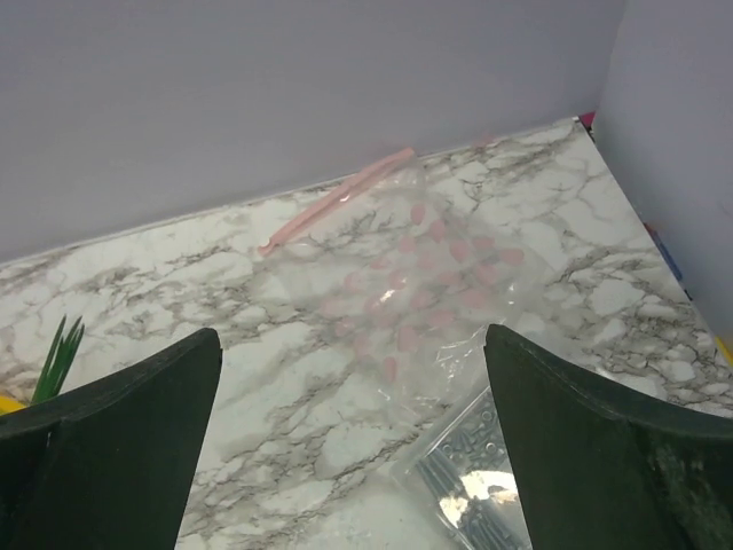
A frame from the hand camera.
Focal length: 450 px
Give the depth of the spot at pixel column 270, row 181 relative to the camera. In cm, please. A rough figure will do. About 67 cm
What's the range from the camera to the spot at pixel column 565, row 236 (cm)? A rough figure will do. About 55 cm
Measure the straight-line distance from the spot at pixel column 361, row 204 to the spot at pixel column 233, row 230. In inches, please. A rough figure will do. About 8 in
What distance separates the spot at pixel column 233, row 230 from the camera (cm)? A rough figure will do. About 66 cm
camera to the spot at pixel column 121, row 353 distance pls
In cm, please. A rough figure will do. About 58 cm
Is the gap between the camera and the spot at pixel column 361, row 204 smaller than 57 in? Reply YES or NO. YES
